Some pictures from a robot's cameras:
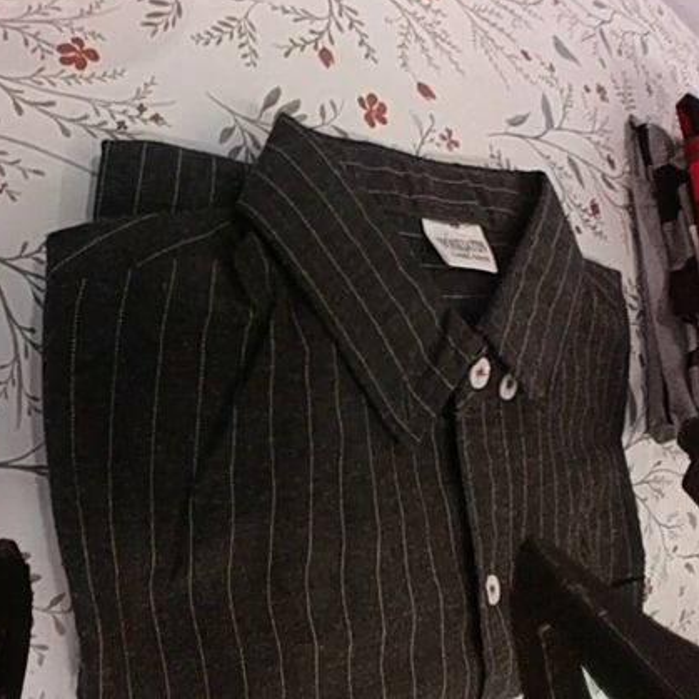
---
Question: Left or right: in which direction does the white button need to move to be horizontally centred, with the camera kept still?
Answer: Left.

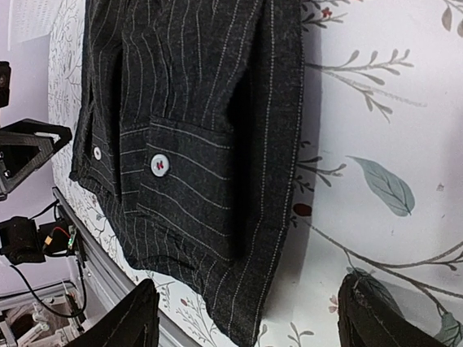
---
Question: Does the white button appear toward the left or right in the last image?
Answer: Left.

